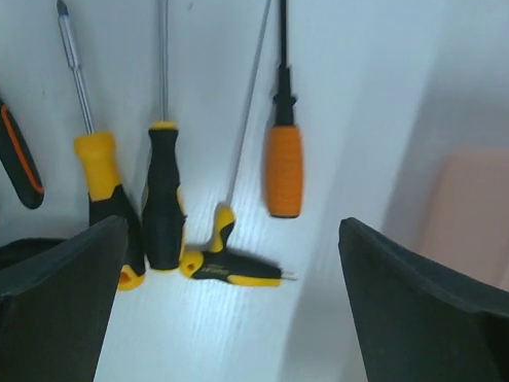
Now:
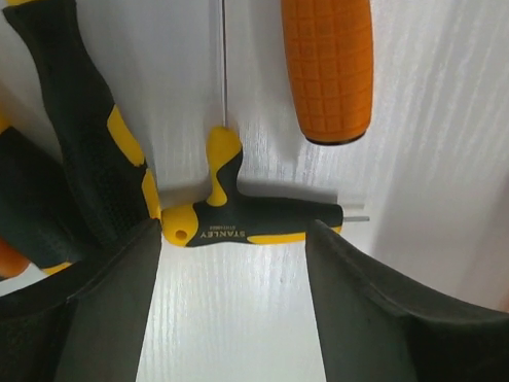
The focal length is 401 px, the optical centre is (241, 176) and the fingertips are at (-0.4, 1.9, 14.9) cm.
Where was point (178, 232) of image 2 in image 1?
[189, 265]
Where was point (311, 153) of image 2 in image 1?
[267, 234]
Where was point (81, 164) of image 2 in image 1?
[162, 206]
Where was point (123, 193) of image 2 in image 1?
[175, 227]
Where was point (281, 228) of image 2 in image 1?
[248, 272]
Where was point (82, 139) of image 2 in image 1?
[163, 195]
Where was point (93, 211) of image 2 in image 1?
[154, 235]
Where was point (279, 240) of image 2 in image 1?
[244, 282]
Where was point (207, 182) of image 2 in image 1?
[209, 242]
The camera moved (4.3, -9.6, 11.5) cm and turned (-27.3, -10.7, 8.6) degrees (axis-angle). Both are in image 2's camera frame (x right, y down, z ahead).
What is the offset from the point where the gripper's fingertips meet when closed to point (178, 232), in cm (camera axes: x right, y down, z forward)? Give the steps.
Match in image 1: (189, 265)
Lens distortion: small
Corrected for the turn = (189, 265) rotated by (27.3, 10.7, -8.6) degrees = (265, 71)
Disparity in y = 71 - 232 = -161 px
Pixels from centre = 71 - 176 = -105 px
Depth = (focal length * move down - pixels from centre * move ahead) / disparity = (401 * (-9.6) - (-105) * 11.5) / (-161) = (-3849.6 - (-1207.5)) / (-161) = -2642.1 / (-161) = 16.4 cm
Right of the camera = (x - centre x) * depth / focal length = (178 - 241) * 16.4 / 401 = -2.6 cm
Down from the camera = (y - centre y) * depth / focal length = (232 - 176) * 16.4 / 401 = 2.3 cm
Offset = (right, down, depth) - fingertips = (-2.6, 2.3, 16.4) - (-0.4, 1.9, 14.9) = (-2.2, 0.4, 1.5) cm
Is that point where the fingertips would close? maybe
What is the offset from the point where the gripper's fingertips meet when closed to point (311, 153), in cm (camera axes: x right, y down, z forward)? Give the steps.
Match in image 1: (267, 234)
Lens distortion: small
Corrected for the turn = (267, 234) rotated by (27.3, 10.7, -8.6) degrees = (342, 25)
Disparity in y = 25 - 153 = -128 px
Pixels from centre = 25 - 176 = -151 px
Depth = (focal length * move down - pixels from centre * move ahead) / disparity = (401 * (-9.6) - (-151) * 11.5) / (-128) = (-3849.6 - (-1736.5)) / (-128) = -2113.1 / (-128) = 16.5 cm
Right of the camera = (x - centre x) * depth / focal length = (311 - 241) * 16.5 / 401 = 2.9 cm
Down from the camera = (y - centre y) * depth / focal length = (153 - 176) * 16.5 / 401 = -0.9 cm
Offset = (right, down, depth) - fingertips = (2.9, -0.9, 16.5) - (-0.4, 1.9, 14.9) = (3.3, -2.8, 1.6) cm
Is that point where the fingertips would close? no
